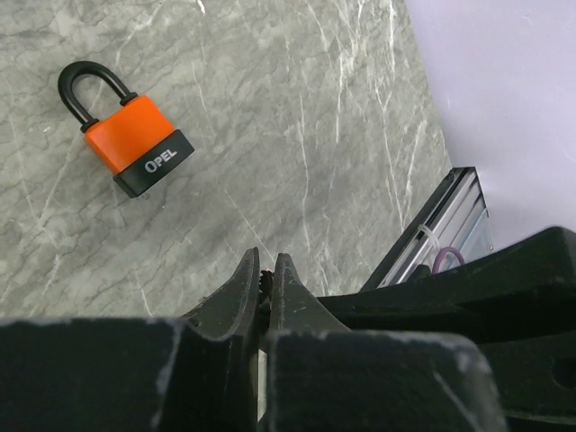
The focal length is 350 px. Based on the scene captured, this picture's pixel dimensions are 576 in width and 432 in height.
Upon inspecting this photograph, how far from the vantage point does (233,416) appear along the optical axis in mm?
67

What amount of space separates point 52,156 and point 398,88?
0.341 meters

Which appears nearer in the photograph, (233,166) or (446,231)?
(233,166)

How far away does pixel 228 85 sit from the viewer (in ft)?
0.823

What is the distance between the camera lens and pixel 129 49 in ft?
0.679

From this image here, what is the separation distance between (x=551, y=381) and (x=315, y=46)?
0.292 meters

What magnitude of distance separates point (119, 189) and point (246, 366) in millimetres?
174

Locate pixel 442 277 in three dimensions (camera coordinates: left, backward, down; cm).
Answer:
(-5.9, -13.2, 2.2)

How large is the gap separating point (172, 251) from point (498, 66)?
429 mm

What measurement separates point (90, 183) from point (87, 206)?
0.013m

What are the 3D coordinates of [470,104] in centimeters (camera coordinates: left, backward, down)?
(-24.3, -46.4, -15.1)

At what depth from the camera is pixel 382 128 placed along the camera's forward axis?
1.224ft

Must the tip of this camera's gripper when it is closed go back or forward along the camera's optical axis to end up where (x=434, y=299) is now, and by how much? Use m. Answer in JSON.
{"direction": "back", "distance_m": 0.020}

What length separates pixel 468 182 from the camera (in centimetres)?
50.7

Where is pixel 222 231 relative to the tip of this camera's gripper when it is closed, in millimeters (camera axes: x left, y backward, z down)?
(40, -103, -8)

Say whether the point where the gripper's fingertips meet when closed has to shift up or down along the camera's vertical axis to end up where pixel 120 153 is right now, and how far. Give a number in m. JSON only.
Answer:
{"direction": "up", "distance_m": 0.052}

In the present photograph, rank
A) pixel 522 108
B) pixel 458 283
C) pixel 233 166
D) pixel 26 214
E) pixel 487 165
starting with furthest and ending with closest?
pixel 487 165
pixel 522 108
pixel 233 166
pixel 26 214
pixel 458 283

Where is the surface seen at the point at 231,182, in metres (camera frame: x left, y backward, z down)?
(0.040, -0.256, -0.026)

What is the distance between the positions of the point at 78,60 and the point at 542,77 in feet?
1.513

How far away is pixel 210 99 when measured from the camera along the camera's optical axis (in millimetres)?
242

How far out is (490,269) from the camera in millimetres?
121

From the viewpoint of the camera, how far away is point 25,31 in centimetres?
17.5

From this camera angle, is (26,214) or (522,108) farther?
(522,108)

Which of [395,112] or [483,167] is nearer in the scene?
[395,112]

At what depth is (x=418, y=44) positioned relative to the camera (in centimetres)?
42.4

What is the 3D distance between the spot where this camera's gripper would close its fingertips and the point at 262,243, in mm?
126

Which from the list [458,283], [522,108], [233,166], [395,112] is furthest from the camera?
[522,108]
